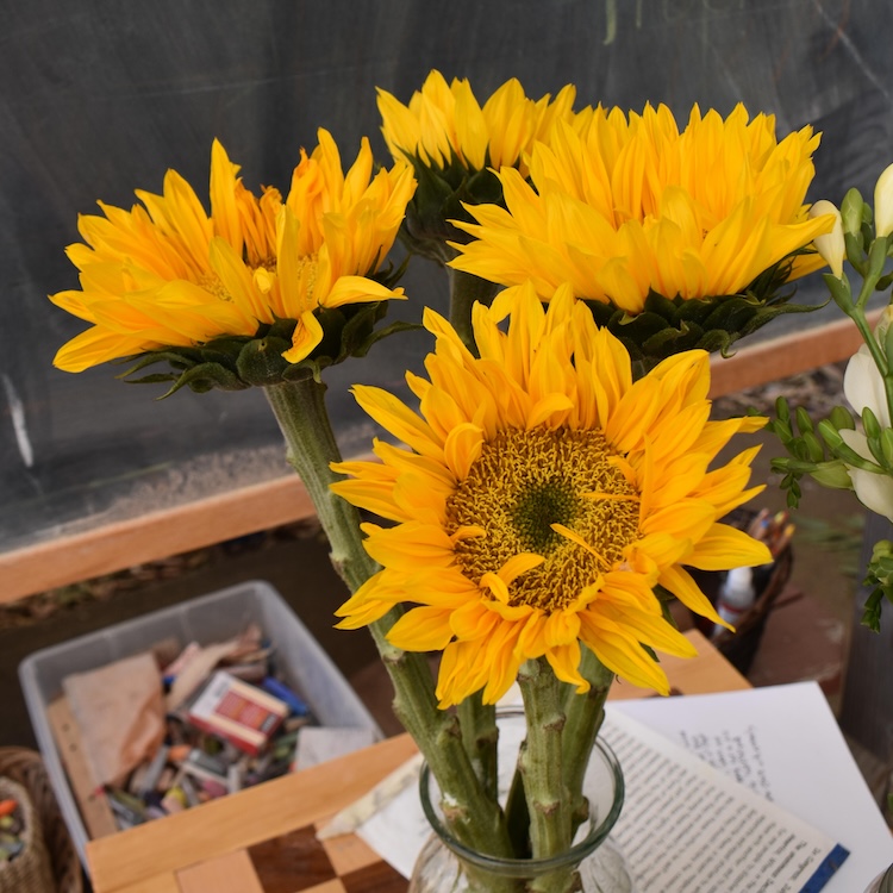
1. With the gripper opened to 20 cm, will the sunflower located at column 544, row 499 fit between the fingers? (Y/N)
Y.
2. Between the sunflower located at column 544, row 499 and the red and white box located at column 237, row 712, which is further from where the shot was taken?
The red and white box.
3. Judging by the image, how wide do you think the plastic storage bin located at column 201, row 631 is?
Roughly 27.6 cm.
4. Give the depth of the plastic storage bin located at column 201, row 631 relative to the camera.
Roughly 152.9 cm.
